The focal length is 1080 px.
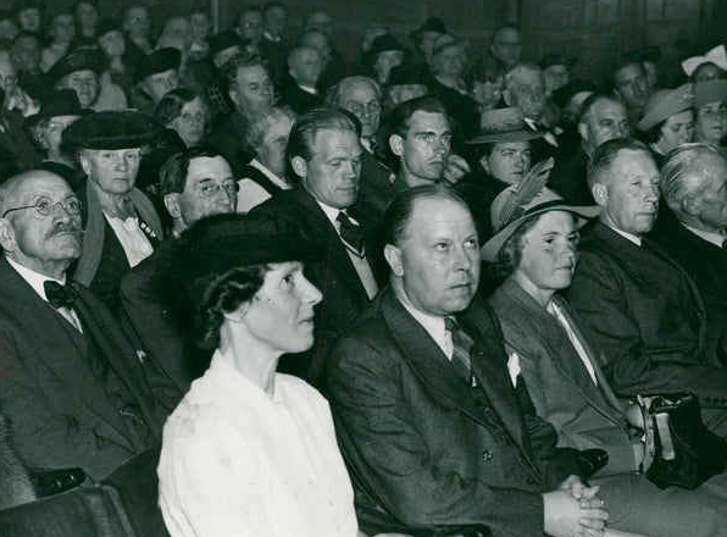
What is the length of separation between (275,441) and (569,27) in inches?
432

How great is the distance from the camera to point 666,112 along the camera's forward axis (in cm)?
691

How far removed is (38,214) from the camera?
156 inches

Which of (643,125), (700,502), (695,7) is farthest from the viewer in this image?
(695,7)

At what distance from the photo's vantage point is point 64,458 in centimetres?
360

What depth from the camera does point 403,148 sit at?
5874 millimetres

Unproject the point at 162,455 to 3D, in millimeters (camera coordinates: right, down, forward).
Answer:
(-495, 461, 2655)

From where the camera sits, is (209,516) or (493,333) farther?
(493,333)

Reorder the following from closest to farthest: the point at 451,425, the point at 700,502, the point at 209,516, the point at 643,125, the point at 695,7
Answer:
the point at 209,516
the point at 451,425
the point at 700,502
the point at 643,125
the point at 695,7

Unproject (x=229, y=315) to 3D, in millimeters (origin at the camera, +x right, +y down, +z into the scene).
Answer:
(-340, 119, 2740)

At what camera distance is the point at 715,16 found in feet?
39.9

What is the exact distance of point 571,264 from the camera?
403cm

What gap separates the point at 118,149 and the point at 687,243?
2748mm

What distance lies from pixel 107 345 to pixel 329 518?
61.6 inches

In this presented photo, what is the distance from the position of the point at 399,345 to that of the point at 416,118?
269 centimetres

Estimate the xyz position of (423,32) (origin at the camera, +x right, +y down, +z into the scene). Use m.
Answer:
(0.65, -2.54, 11.61)

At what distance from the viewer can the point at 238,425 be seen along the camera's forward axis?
2.63 meters

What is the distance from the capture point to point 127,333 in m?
4.28

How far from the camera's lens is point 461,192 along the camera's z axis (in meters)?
6.09

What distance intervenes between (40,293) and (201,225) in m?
1.32

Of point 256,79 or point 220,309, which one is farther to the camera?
point 256,79

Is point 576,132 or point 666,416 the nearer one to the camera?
point 666,416

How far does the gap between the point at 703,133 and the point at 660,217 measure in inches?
90.6
